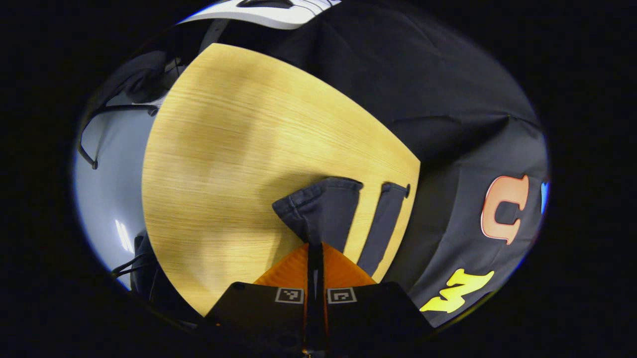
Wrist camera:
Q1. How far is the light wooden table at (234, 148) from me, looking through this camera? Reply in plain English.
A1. I'd estimate 14.0 centimeters.

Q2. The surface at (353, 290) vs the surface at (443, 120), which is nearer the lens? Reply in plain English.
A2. The surface at (353, 290).

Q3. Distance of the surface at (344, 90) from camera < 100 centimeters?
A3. yes

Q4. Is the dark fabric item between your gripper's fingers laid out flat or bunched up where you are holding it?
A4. Bunched up

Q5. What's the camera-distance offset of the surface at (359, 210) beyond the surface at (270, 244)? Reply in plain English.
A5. Looks like 11.3 centimeters.

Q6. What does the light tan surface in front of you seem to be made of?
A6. Wood or wood-effect laminate

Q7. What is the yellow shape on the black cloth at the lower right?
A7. A letter, like M or W

